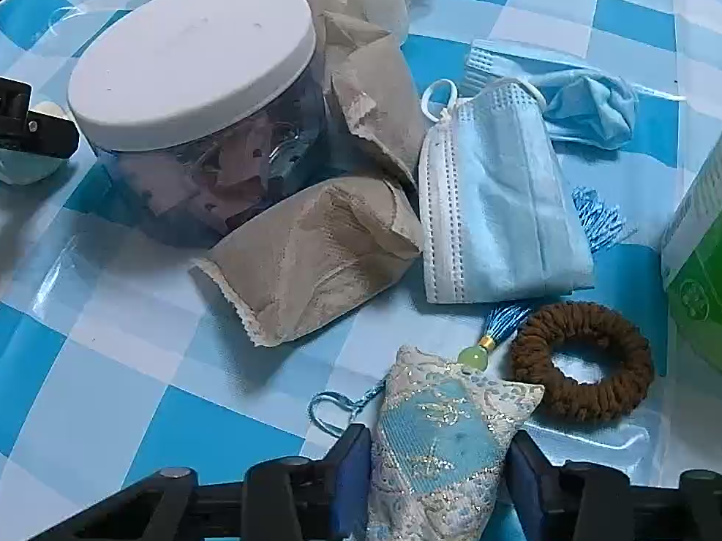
[request] To widen the gap between the white lid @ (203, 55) and the light-blue pleated face mask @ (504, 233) by nudging only the light-blue pleated face mask, which side of the light-blue pleated face mask do you touch, right or left, in the camera's view?
[reply] left
[request] In Hebrew reading order, which of the white lid or the light-blue pleated face mask would be read first?
[reply] the light-blue pleated face mask
